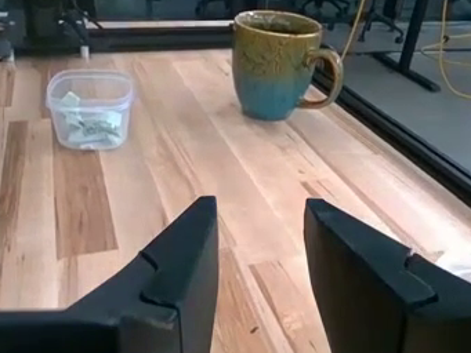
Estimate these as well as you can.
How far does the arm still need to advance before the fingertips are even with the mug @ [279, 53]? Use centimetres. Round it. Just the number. 39
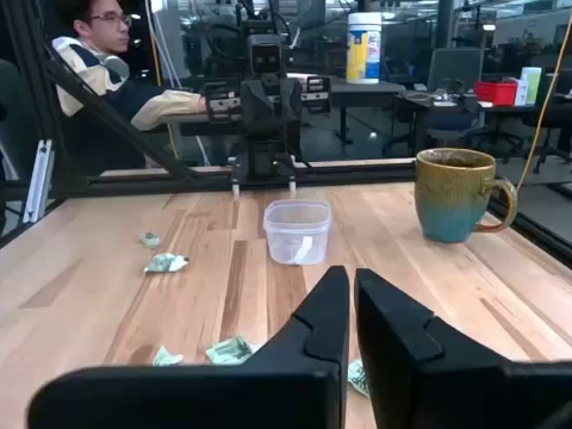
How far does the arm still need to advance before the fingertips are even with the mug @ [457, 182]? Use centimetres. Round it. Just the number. 36
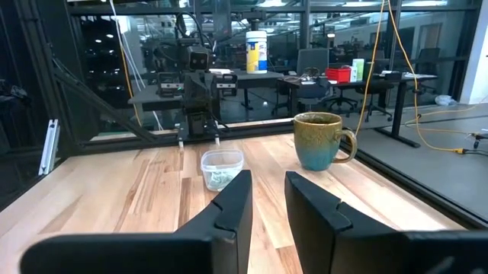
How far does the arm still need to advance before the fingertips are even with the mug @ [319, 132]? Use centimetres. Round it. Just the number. 37
